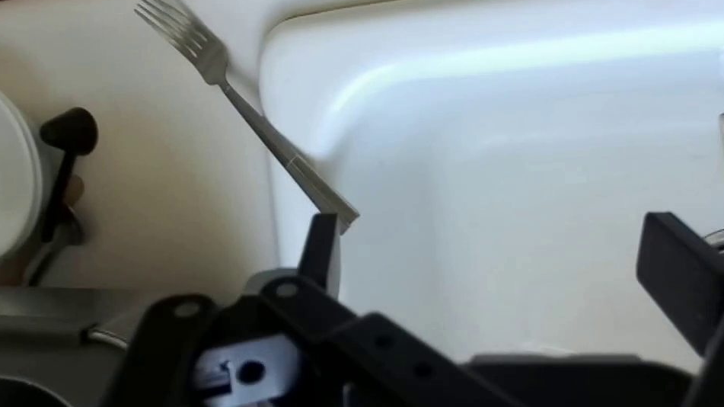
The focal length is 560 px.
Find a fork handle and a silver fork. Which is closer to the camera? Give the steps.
Fork handle: at (330, 202), depth ≈ 34.6 cm
Silver fork: at (173, 23), depth ≈ 38.8 cm
Depths: 34.6 < 38.8
Answer: fork handle
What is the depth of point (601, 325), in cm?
34.6
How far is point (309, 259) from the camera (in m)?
0.131
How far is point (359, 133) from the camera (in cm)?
37.1
